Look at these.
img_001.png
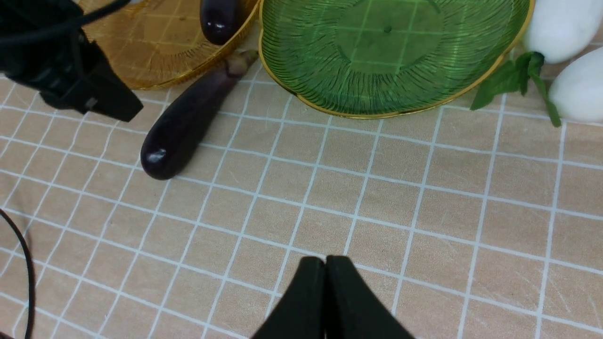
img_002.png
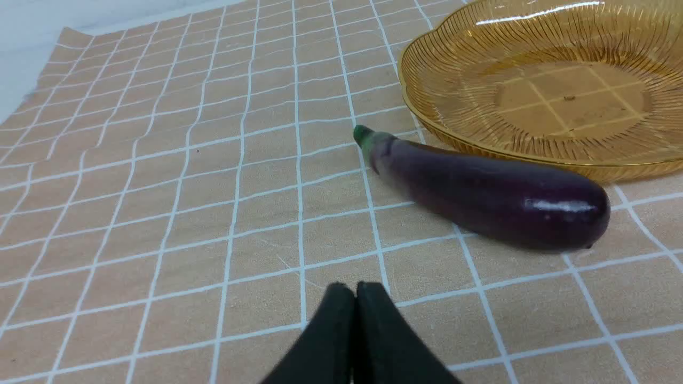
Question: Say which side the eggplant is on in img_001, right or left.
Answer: left

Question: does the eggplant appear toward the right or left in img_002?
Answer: right

